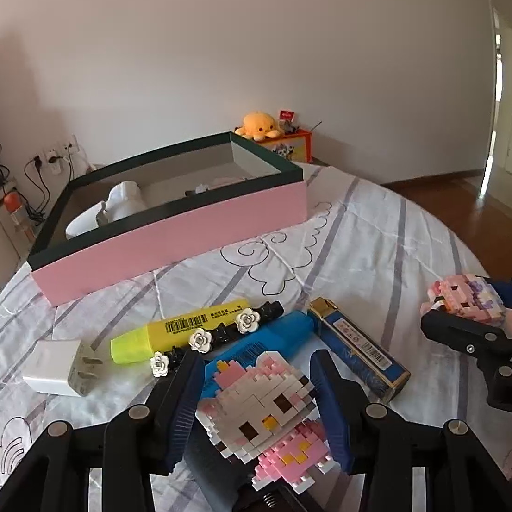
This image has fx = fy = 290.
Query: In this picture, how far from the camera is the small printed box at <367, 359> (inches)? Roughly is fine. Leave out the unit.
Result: 6
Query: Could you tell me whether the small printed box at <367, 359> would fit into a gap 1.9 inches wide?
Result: yep
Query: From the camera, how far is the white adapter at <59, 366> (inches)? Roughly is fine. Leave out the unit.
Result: 6
